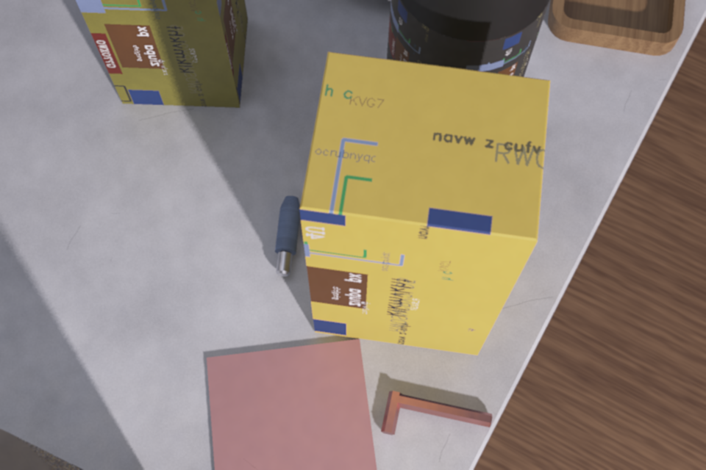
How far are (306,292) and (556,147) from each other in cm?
17.8

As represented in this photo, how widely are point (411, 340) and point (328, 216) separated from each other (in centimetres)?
17.1

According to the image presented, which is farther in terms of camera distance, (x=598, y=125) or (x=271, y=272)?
(x=598, y=125)

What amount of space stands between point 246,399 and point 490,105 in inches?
9.03

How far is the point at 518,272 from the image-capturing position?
15.78 inches

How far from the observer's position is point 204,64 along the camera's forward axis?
54.4cm

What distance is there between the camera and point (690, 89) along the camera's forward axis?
1576 millimetres

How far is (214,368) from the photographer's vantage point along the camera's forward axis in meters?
0.529

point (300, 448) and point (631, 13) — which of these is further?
point (631, 13)

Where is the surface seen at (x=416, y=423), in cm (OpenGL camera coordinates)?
(3.5, -10.4, -52.1)

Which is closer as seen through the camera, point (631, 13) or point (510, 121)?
point (510, 121)

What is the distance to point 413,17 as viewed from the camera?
0.440 metres

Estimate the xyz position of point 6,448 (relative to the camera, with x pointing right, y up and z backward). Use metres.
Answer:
(-0.102, -0.063, -0.280)

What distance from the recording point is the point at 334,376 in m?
0.528

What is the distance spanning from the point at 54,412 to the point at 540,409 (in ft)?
3.207

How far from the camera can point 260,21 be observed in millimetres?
614

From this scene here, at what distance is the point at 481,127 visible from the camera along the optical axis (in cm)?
38.2

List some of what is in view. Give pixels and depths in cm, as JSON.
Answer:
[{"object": "plug", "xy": [287, 234], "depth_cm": 54.8}, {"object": "hex key", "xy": [429, 408], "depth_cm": 51.7}]
